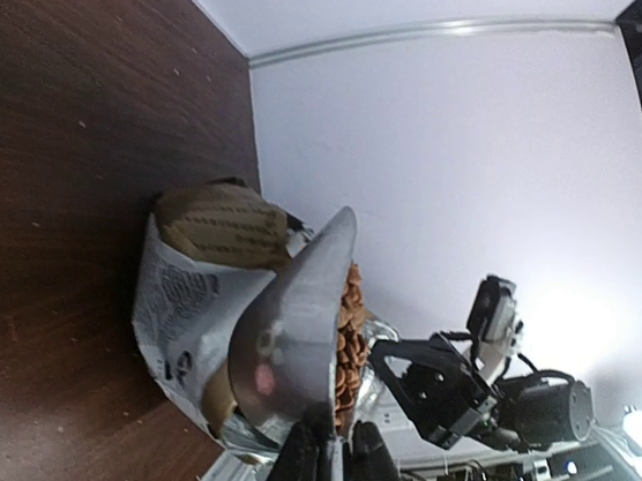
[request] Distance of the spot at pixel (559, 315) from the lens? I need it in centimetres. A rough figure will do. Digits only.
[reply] 76
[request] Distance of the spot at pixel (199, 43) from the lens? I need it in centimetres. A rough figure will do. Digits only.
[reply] 57
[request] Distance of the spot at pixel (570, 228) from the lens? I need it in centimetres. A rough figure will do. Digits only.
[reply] 75
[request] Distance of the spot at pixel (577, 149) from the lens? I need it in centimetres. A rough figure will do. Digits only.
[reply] 74
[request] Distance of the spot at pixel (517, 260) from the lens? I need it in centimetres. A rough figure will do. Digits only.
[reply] 78
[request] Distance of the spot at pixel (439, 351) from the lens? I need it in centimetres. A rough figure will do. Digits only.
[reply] 30
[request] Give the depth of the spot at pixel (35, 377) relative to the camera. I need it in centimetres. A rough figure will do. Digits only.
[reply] 22
